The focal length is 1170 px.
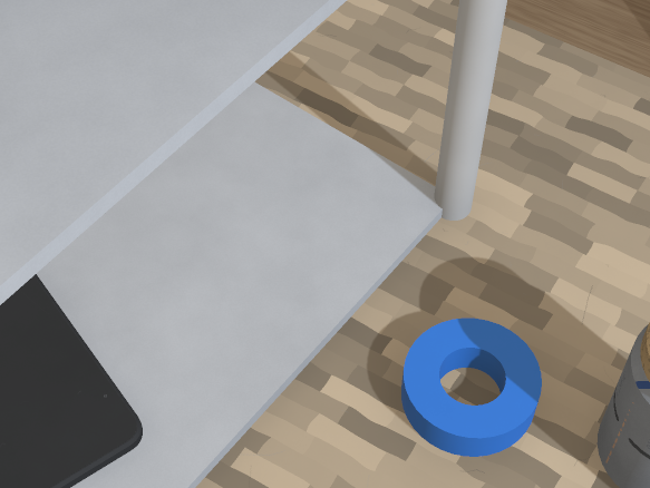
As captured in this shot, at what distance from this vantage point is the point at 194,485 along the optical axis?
539 millimetres

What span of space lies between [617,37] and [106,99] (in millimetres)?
1740

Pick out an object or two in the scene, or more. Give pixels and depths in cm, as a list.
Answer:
- phone (30, 402): 55.0 cm

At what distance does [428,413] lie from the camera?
0.544 m

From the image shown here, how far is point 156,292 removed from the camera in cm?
59.8

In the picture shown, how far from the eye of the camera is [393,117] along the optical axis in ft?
2.238

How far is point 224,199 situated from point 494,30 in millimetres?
185

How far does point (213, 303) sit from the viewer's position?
59.4 centimetres

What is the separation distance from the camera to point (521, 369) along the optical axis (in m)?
0.559

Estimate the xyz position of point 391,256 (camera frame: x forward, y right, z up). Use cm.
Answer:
(61.3, 3.5, -0.7)

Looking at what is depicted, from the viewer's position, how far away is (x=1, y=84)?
381 millimetres

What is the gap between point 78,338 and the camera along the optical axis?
572 millimetres

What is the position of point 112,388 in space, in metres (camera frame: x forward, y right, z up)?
(0.555, -0.101, -0.069)
